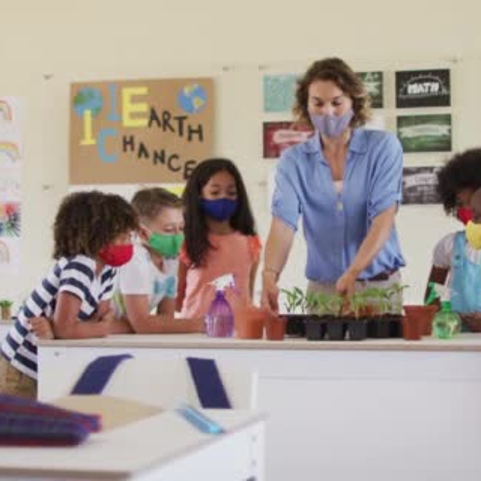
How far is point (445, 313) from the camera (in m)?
2.811
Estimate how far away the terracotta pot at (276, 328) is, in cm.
280.5
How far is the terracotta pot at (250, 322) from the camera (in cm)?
286.7
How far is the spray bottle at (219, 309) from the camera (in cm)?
297.1
